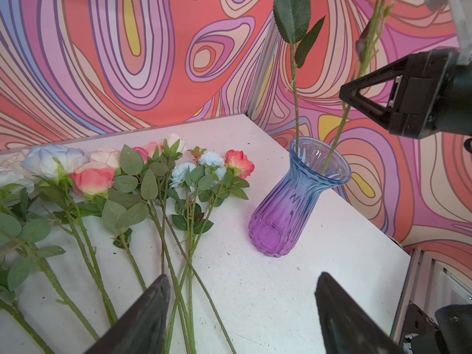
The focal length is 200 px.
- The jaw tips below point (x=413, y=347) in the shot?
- no
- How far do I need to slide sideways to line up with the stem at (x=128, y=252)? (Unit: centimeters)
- 18.4 centimeters left
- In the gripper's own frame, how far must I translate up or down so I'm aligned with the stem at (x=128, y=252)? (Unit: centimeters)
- 16.7 centimeters down
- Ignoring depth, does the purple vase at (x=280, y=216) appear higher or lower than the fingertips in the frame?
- higher
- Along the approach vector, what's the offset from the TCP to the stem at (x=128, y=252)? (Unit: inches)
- about 7.0 inches
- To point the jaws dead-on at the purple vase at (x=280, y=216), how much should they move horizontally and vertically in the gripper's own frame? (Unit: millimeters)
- 73 millimeters right; 137 millimeters down
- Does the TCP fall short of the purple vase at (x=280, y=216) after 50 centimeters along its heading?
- no
